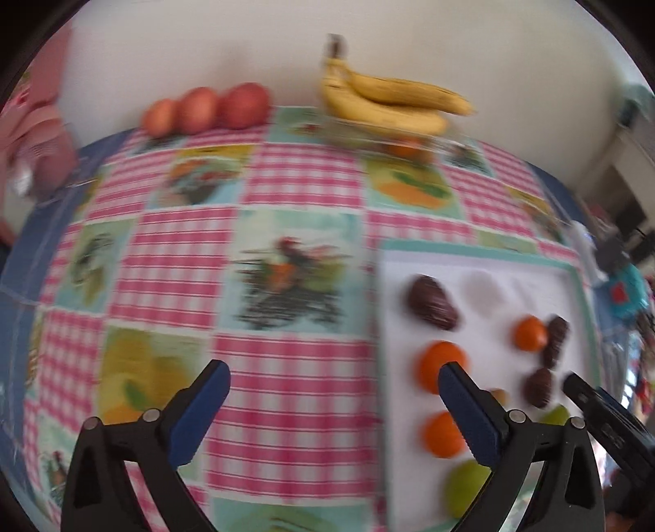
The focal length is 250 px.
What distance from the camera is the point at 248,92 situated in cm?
25.5

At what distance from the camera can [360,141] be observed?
25.9cm

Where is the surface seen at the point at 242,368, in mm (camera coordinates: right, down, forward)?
(-66, 59, 170)

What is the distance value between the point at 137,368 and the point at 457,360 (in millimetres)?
248

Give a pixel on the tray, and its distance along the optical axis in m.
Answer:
[532,278], 0.230 m

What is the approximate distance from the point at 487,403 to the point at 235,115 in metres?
0.389

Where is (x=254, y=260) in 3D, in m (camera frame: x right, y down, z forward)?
(-0.066, -0.024, 0.208)

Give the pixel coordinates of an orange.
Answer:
[440, 364]

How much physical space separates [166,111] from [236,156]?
18.4 cm

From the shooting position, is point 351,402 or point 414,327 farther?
point 414,327

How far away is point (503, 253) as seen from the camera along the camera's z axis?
0.683 feet

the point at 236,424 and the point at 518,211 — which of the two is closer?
the point at 236,424

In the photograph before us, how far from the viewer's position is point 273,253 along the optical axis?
213mm

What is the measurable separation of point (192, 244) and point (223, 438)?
171 mm

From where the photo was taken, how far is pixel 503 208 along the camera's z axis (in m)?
0.269

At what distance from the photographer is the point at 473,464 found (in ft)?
0.417

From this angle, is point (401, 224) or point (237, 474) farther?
point (401, 224)

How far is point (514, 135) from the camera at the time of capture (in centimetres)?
34.0

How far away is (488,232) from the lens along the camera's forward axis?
0.244 m
